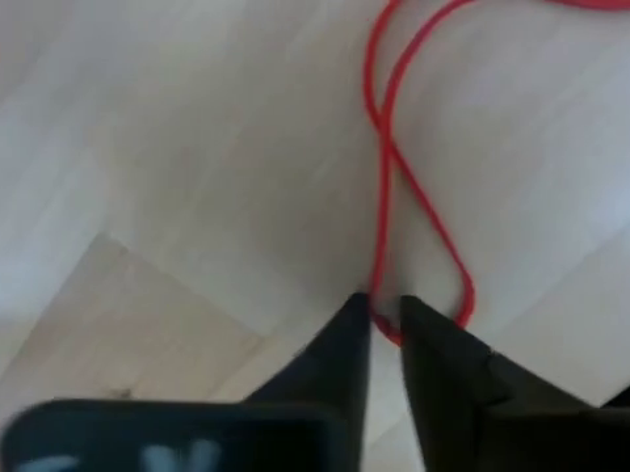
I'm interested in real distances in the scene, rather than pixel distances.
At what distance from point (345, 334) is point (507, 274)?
40 millimetres

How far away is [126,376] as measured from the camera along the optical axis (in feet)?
0.340

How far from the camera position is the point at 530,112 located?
7.9 centimetres

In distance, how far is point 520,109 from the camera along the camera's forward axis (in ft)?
0.259

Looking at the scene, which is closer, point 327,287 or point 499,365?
point 499,365

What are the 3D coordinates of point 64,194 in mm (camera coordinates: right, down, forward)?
(-50, -8, 86)

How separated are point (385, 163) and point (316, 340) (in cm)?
3.6

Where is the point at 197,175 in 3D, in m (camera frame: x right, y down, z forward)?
(-0.023, -0.012, 0.084)

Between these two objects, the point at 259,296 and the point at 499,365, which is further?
the point at 259,296

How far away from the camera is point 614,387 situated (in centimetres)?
10.4

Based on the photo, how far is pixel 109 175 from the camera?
0.278ft

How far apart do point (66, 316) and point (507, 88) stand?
4.11 inches

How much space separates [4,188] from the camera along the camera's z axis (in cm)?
8.6

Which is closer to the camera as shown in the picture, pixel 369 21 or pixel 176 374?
pixel 369 21

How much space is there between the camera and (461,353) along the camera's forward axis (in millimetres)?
71

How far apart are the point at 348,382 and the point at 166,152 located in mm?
54

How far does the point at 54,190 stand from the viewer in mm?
86

